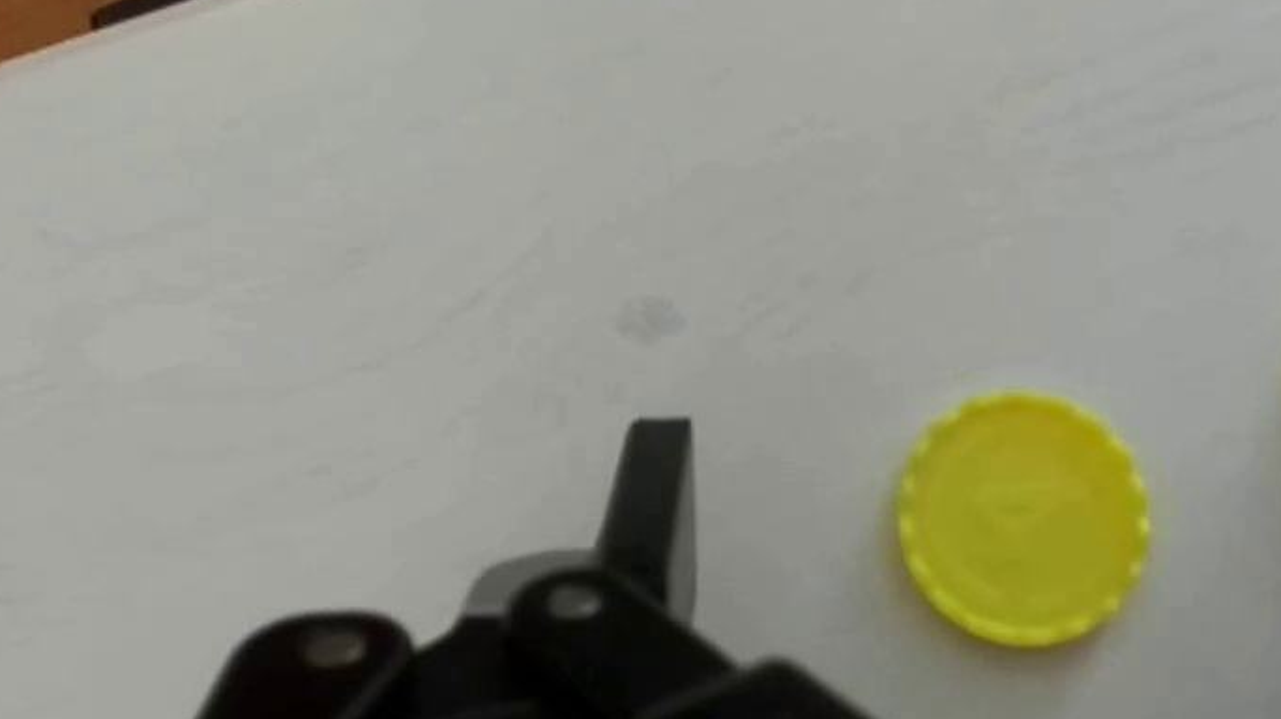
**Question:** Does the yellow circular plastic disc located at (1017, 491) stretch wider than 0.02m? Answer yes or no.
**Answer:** yes

